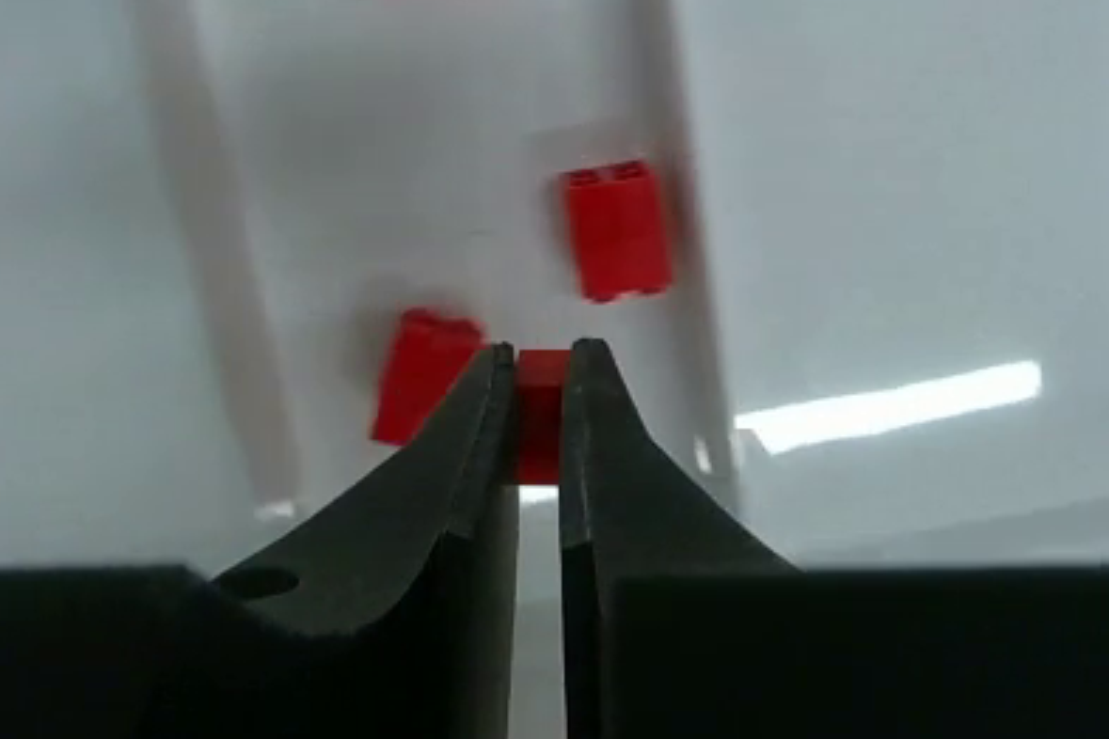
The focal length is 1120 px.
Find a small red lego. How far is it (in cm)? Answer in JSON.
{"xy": [616, 229], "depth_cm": 19.4}
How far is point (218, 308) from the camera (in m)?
0.204
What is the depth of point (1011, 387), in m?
0.218
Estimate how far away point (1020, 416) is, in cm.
21.9
